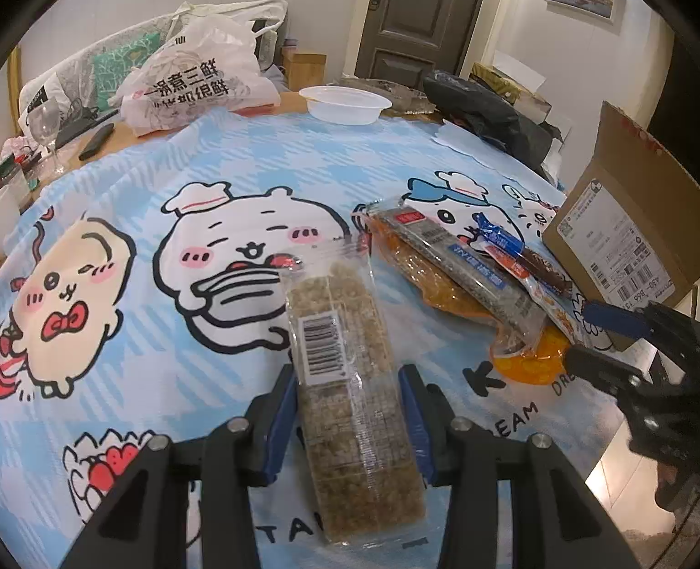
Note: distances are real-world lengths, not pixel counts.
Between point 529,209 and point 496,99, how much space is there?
0.693 ft

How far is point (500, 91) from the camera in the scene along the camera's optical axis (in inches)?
14.63

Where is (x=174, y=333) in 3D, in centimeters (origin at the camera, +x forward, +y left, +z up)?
(12.9, 9.6, -2.5)

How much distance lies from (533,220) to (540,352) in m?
0.211

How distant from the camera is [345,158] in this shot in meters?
0.283

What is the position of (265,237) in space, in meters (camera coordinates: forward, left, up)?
(0.186, 0.058, 0.033)

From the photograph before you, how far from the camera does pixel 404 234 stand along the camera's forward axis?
173 mm

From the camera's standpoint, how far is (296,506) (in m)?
0.089

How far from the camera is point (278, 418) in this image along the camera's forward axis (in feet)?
0.268

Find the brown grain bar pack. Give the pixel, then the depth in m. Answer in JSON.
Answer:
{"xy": [350, 378], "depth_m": 0.106}

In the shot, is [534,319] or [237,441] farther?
[534,319]

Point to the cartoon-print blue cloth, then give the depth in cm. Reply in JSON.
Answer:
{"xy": [259, 163], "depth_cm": 25.2}

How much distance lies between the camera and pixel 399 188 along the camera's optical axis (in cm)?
25.8

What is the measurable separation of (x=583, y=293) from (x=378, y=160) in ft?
0.864

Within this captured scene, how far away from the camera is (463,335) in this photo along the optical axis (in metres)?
0.160

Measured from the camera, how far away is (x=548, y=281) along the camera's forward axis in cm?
20.1

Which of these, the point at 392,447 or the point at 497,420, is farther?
the point at 497,420

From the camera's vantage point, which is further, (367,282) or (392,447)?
(367,282)

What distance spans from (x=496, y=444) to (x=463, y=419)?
0.014m
